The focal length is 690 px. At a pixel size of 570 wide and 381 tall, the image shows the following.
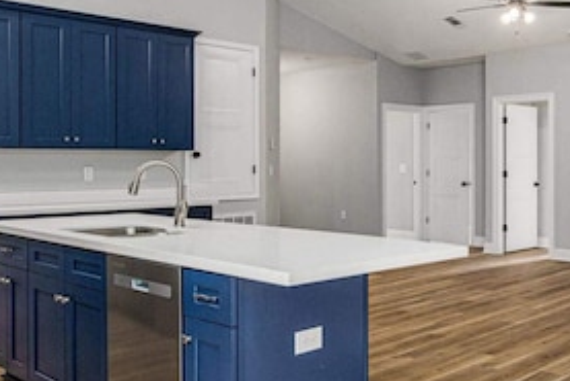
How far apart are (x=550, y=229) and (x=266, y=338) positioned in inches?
259

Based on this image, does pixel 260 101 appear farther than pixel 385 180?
No

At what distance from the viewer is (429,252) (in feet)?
7.66

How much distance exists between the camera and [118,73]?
5.80 meters

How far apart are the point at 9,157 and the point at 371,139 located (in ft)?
15.9

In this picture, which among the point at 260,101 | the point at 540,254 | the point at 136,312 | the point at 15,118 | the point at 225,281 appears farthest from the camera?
the point at 540,254

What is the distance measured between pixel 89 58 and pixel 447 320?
11.0 ft

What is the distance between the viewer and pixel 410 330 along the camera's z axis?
479 cm

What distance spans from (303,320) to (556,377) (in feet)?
6.32

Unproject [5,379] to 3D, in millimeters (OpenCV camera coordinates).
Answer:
(-1462, 1014, 4111)

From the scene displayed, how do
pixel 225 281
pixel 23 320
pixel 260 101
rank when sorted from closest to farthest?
pixel 225 281 → pixel 23 320 → pixel 260 101

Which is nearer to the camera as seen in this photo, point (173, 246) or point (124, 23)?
point (173, 246)

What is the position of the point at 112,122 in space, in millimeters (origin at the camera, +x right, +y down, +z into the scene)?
(-1311, -538, 5778)

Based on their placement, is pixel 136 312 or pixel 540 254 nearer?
pixel 136 312

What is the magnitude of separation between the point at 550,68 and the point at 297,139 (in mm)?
4008

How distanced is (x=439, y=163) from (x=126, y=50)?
16.7 ft

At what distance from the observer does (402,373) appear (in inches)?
150

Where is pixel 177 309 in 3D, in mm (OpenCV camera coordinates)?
(-353, 411, 2525)

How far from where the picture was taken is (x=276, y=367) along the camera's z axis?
2328 millimetres

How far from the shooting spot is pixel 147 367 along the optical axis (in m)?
2.72

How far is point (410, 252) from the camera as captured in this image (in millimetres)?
2340

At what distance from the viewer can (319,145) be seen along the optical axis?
33.0 ft

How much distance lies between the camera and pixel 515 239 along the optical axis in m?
8.68
